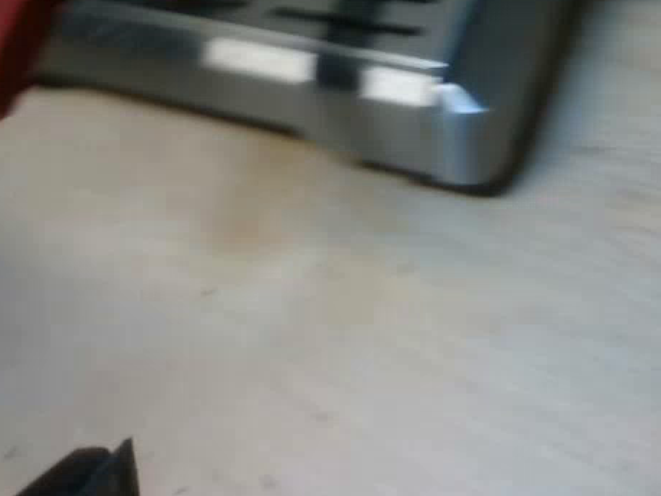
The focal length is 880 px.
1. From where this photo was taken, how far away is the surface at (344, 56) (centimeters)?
Approx. 34.8 centimeters
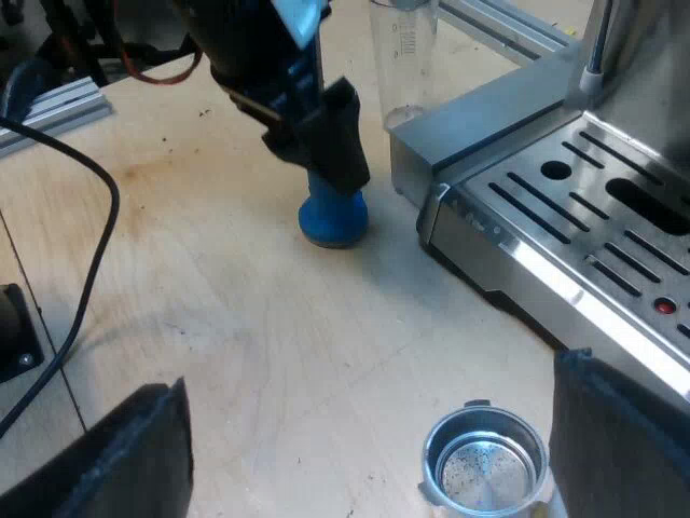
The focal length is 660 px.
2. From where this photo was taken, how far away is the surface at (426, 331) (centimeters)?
Approx. 41.5 centimeters
